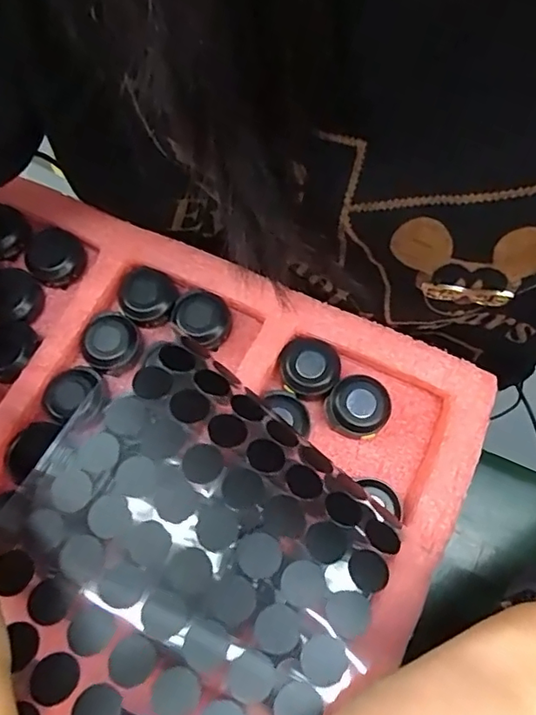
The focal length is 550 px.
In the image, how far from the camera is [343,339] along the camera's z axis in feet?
0.88

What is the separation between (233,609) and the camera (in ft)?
0.54

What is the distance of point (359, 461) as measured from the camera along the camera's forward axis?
0.844 feet

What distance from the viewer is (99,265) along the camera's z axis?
0.29 meters

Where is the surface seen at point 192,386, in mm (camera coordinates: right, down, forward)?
(-26, 11, 198)

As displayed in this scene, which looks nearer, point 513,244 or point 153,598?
point 153,598

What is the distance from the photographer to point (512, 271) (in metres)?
0.20

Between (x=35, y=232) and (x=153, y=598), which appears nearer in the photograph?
(x=153, y=598)

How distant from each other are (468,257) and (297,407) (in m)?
0.10

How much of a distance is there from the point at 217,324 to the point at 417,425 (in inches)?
4.32

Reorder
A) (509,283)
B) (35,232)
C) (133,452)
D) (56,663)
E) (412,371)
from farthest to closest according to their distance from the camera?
(35,232)
(412,371)
(509,283)
(133,452)
(56,663)

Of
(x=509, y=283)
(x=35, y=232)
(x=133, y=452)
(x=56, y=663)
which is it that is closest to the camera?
(x=56, y=663)

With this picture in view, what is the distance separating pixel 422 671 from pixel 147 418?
11.4 centimetres

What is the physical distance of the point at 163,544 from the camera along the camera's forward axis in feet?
0.56

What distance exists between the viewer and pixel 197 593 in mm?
165

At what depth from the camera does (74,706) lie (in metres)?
0.15

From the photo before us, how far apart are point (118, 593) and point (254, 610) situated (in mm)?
42

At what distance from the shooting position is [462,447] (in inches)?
9.46

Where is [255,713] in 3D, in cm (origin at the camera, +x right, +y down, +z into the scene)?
(-0.3, 10.1, 15.0)

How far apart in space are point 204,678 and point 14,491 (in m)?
0.14

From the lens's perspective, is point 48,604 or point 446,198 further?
point 446,198

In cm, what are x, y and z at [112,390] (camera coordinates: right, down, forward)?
(-7.6, 1.8, 27.9)

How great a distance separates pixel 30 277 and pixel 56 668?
0.20m
